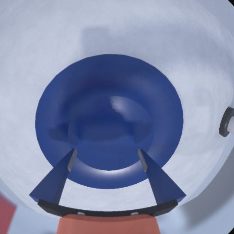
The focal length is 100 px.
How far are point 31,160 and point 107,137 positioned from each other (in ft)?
0.56

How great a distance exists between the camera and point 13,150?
0.430 feet

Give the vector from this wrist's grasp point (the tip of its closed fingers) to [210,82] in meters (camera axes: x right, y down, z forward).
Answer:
(0.200, -0.114, 0.006)

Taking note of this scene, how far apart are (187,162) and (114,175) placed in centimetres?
18.8

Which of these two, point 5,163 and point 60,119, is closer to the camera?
point 60,119

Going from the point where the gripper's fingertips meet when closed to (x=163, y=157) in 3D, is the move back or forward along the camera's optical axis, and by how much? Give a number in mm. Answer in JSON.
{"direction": "forward", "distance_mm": 28}

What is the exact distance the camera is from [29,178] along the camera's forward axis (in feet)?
0.54

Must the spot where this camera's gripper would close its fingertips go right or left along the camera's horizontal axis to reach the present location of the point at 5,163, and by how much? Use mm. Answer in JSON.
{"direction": "left", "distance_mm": 299}

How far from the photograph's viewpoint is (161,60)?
0.377 feet

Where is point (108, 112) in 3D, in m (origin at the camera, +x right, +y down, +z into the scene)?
(-0.011, -0.005, 0.127)

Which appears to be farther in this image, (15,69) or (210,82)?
(210,82)

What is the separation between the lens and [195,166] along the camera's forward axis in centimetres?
22.1

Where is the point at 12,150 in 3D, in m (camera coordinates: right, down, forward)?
(-0.230, 0.075, 0.131)

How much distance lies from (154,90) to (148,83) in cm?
1.2

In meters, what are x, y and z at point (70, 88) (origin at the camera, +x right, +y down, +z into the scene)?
(-0.051, -0.031, 0.104)

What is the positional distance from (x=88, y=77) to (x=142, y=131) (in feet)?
0.33

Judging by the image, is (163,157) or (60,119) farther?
(163,157)

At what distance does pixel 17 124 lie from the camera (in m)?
0.12

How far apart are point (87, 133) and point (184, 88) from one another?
161 millimetres

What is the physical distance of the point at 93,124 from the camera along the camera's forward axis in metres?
0.13

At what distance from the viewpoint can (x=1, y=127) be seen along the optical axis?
11.1cm

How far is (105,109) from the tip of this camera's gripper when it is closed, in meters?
0.06

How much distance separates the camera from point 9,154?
0.438ft

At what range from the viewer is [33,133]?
0.415ft

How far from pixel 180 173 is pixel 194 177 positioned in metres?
0.14
